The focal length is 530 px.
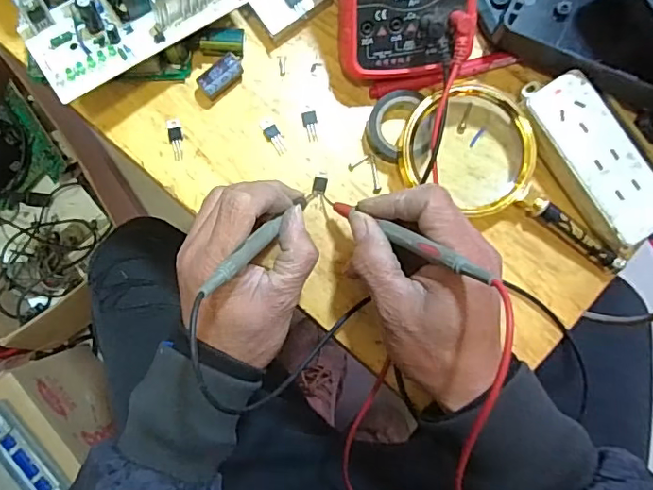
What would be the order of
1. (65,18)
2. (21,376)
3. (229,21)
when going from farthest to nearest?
(21,376) > (229,21) > (65,18)

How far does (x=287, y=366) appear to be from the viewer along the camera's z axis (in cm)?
82.8

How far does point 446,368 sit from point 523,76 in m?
0.222

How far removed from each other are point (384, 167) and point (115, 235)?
28.7 cm

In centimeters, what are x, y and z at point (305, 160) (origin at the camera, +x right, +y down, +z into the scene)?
(-1.7, -6.2, 39.0)

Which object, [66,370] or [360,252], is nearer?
[360,252]

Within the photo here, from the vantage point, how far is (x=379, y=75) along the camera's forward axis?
1.221ft

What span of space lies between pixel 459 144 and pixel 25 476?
583 millimetres

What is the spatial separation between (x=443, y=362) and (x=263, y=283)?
115 mm

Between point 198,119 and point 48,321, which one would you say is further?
point 48,321

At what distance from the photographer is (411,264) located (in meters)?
0.331

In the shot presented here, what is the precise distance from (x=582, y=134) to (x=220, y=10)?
25.7 cm

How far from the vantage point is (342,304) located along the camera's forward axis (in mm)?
383

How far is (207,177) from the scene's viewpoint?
386mm

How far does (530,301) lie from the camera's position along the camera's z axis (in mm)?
395

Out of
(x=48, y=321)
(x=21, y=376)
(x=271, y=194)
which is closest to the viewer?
(x=271, y=194)

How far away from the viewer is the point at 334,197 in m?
0.389

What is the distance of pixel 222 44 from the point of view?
14.93 inches

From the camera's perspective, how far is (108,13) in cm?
35.4

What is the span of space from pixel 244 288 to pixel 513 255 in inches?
7.80

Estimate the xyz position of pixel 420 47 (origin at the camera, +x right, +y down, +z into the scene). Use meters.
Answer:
(0.060, -0.131, 0.364)

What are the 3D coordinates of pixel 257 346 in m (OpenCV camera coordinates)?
(-0.044, 0.063, 0.329)

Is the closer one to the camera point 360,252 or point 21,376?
point 360,252
